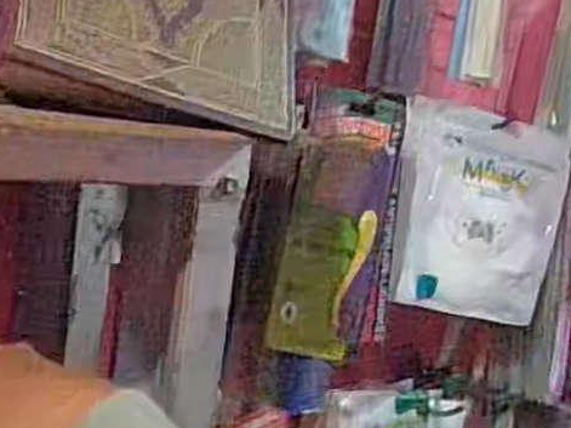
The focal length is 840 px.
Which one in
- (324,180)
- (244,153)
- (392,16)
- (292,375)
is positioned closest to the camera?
(244,153)

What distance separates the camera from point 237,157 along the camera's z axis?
461 millimetres

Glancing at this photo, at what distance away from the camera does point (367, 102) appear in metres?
0.638

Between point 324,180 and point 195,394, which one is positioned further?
point 324,180

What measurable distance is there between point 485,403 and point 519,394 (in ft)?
0.115

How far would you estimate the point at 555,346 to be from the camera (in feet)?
2.759

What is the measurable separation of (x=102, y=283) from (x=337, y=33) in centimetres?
26.8

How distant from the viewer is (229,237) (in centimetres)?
47.1

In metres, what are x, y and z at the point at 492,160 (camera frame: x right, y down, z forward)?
(0.181, -0.046, 0.731)

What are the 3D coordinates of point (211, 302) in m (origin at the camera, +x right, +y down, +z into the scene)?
(-0.041, 0.049, 0.471)

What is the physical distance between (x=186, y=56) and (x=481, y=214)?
411 millimetres

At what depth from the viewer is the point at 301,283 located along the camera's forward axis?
2.111 feet

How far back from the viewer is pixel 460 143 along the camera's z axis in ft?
2.372

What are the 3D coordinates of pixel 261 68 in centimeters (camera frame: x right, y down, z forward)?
(-1.2, -7.1, 41.1)

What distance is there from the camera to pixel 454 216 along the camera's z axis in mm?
720

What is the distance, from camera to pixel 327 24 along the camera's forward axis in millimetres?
657

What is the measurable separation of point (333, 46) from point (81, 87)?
0.347 meters

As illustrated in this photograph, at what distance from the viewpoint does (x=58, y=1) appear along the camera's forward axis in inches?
13.62

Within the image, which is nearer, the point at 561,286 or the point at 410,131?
the point at 410,131

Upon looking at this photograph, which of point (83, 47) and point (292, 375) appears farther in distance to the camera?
point (292, 375)

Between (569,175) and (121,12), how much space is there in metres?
0.507

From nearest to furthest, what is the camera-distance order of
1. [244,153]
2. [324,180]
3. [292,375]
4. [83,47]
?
[83,47] < [244,153] < [324,180] < [292,375]

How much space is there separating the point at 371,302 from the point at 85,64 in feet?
1.184
